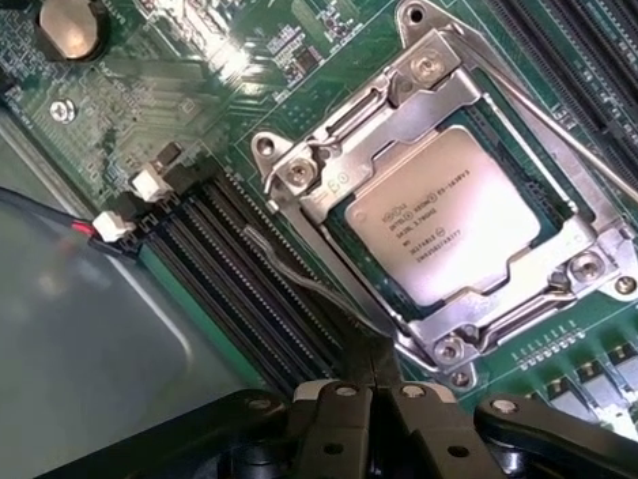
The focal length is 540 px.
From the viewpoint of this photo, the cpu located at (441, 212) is 14.8 cm away.
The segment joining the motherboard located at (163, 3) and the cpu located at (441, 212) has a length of 10.2 cm.
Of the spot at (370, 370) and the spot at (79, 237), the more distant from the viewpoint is the spot at (79, 237).
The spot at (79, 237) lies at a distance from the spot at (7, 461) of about 7.4 cm.
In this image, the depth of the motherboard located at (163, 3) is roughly 15.5 cm.
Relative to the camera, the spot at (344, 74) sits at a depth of 14.9 cm.
